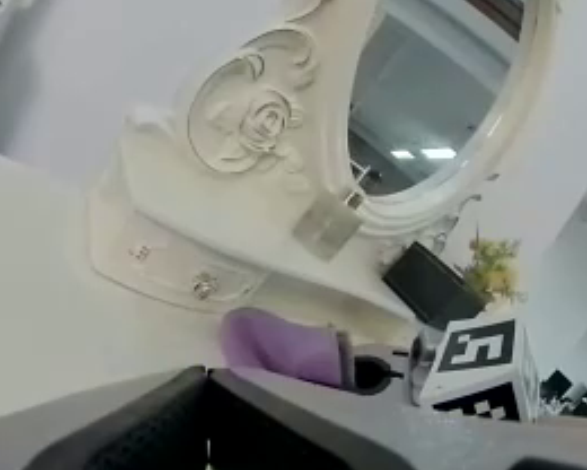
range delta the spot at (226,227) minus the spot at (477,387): 113 mm
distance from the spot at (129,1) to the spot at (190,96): 1239 mm
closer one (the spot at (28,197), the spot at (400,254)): The spot at (28,197)
